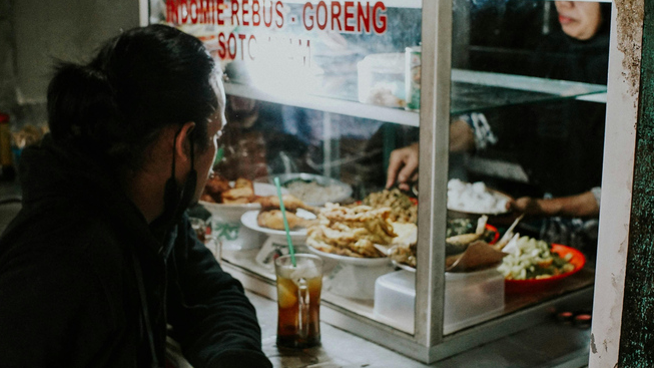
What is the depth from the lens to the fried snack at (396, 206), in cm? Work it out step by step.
Opposite edges: (367, 195), (416, 221)
Physical span parallel to the image plane ≈ 14.8 cm
Span in the image = √((416 − 367)² + (221 − 195)²) = 55 px
Focal length ≈ 770 px
Depth = focal length × physical span ÷ span in the image = 770 × 14.8 ÷ 55 = 207.2 cm
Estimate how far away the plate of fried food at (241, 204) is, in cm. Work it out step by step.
Opposite edges: (207, 185), (275, 196)
Physical span parallel to the image plane ≈ 20.7 cm
Span in the image = √((275 − 207)² + (196 − 185)²) = 69 px
Depth = focal length × physical span ÷ span in the image = 770 × 20.7 ÷ 69 = 231.0 cm
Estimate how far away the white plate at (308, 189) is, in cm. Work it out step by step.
Opposite edges: (256, 179), (351, 198)
Physical span parallel to the image plane ≈ 27.8 cm
Span in the image = √((351 − 256)² + (198 − 179)²) = 97 px
Depth = focal length × physical span ÷ span in the image = 770 × 27.8 ÷ 97 = 220.7 cm
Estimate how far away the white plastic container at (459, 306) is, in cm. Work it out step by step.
Opposite edges: (373, 301), (505, 301)
Physical span parallel to the image plane ≈ 30.4 cm
Span in the image = 505 − 373 = 132 px
Depth = focal length × physical span ÷ span in the image = 770 × 30.4 ÷ 132 = 177.3 cm
